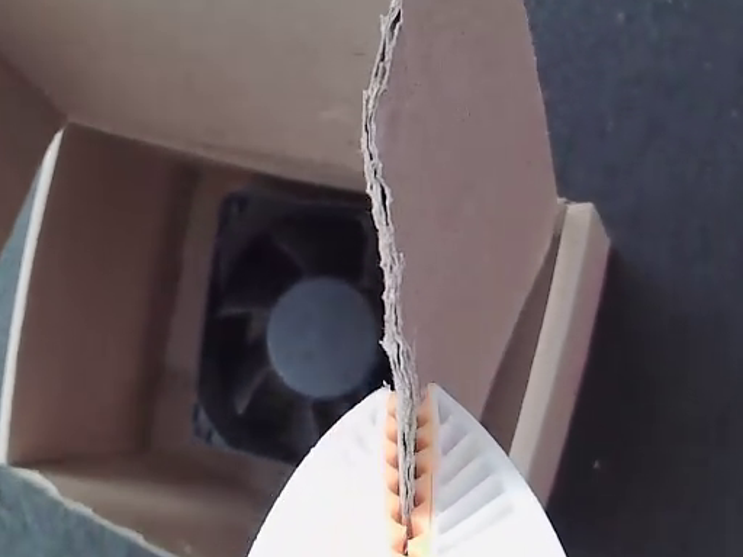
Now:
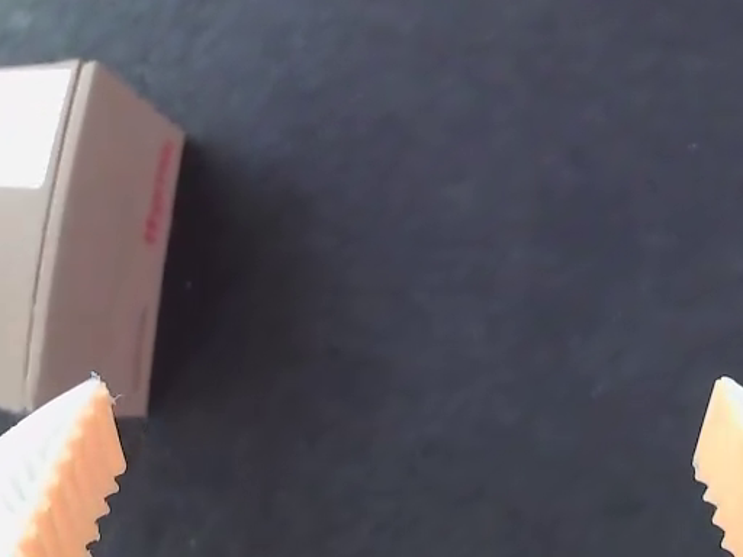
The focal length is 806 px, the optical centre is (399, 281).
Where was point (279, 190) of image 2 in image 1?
[730, 380]
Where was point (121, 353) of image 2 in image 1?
hidden
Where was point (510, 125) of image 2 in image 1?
out of view
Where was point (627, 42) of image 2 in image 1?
out of view
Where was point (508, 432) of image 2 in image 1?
out of view
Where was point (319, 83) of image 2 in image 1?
out of view
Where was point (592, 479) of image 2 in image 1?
out of view
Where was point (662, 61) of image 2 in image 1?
out of view
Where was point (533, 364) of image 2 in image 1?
out of view
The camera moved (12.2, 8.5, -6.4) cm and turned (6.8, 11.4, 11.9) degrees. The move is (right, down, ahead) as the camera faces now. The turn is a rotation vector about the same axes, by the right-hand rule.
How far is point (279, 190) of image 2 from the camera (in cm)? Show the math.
Match in image 1: (730, 380)
Lens distortion: too large to triangulate
Estimated depth ~ 33.4 cm
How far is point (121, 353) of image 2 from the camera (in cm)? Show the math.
Match in image 1: hidden, so can't triangulate
Estimated depth ~ 30.3 cm
